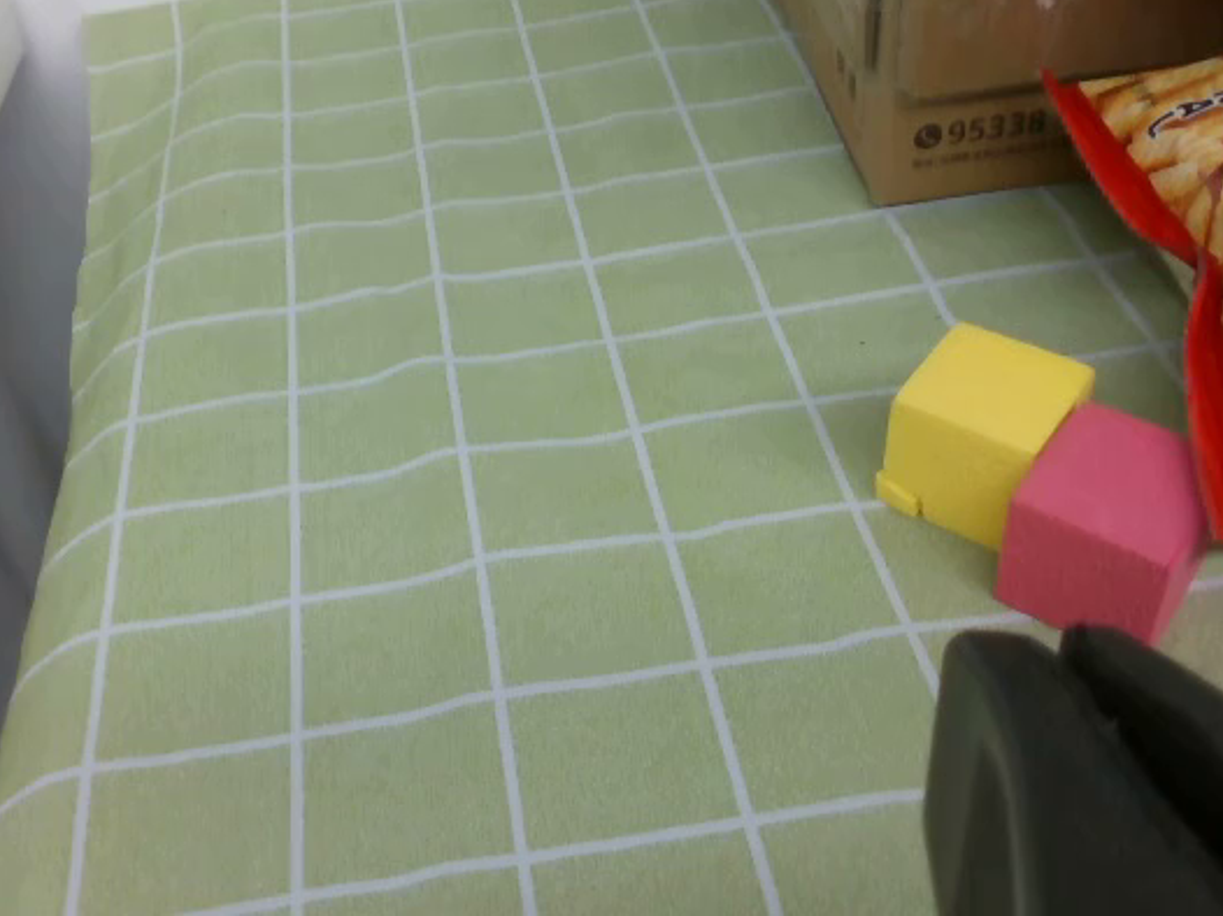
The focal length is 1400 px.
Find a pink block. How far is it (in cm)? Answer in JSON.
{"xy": [1105, 524], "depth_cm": 30.9}
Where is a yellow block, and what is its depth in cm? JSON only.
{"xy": [987, 431], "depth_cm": 33.4}
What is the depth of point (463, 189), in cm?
50.1
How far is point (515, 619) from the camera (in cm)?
35.3
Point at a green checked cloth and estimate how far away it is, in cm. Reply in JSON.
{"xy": [456, 454], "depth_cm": 40.0}
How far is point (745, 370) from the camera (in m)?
0.412
